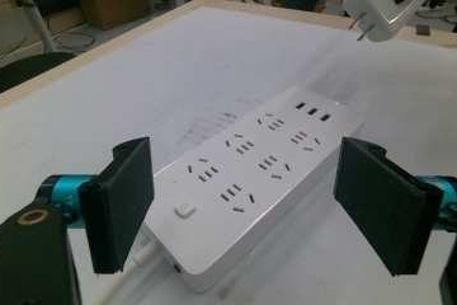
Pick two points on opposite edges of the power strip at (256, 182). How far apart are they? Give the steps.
Physical size: about 8.9 cm
Endpoints: (213, 137), (286, 212)
Apparent size = sqrt((286 - 213)^2 + (212 - 137)^2) = 105 px
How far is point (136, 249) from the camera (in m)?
0.21
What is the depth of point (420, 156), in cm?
26.1
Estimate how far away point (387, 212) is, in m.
0.08
